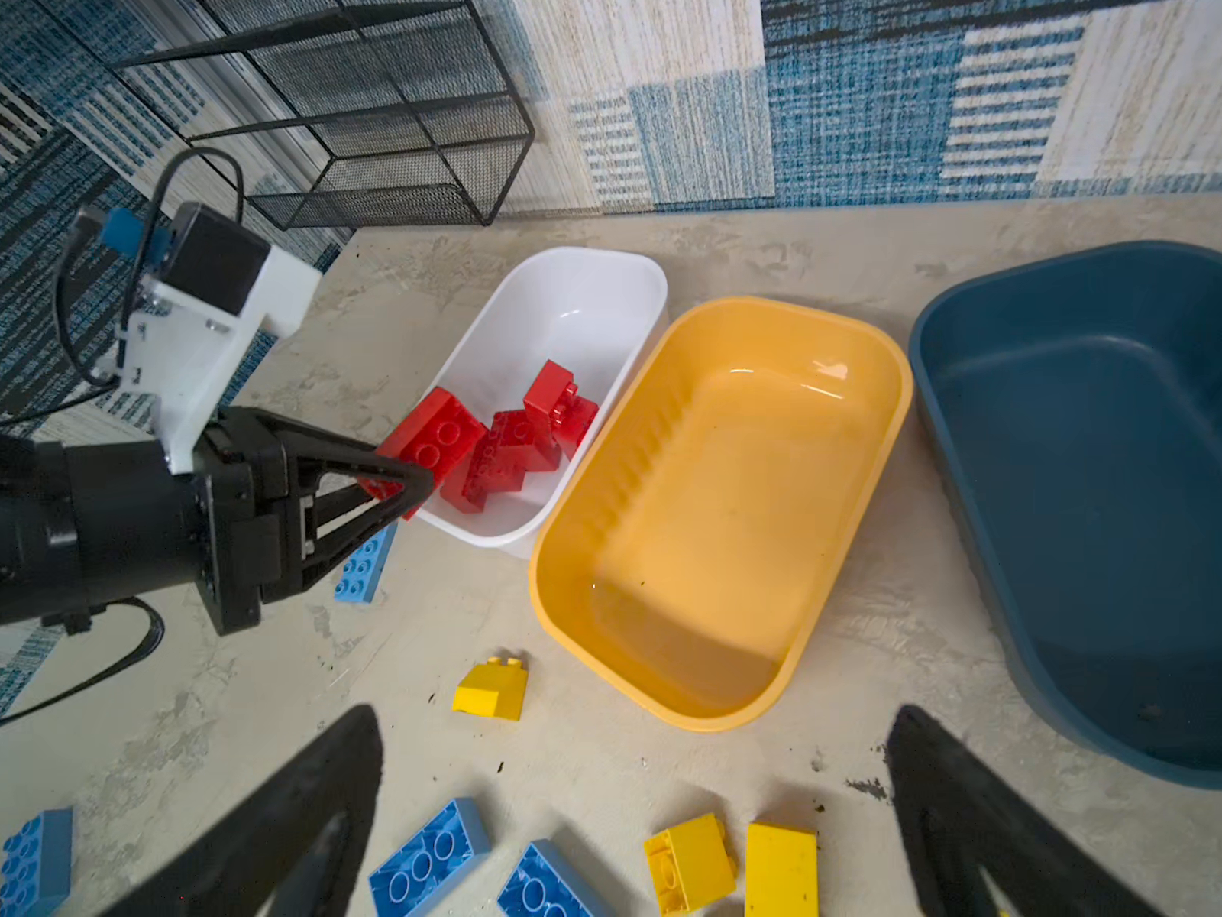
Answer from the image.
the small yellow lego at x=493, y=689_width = 40 millimeters
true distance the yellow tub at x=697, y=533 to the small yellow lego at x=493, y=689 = 159 millimeters
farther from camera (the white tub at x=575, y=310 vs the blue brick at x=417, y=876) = the white tub
